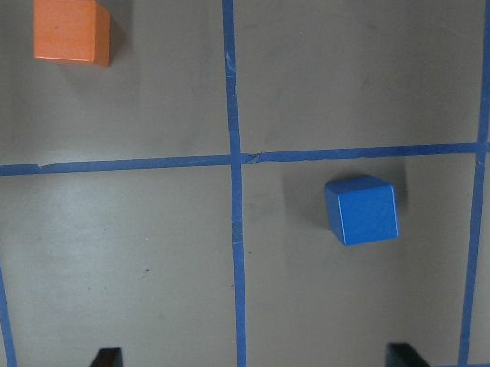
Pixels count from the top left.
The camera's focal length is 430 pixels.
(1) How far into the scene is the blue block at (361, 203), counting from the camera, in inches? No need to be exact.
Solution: 15 in
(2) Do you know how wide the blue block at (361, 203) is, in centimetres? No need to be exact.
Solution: 6 cm
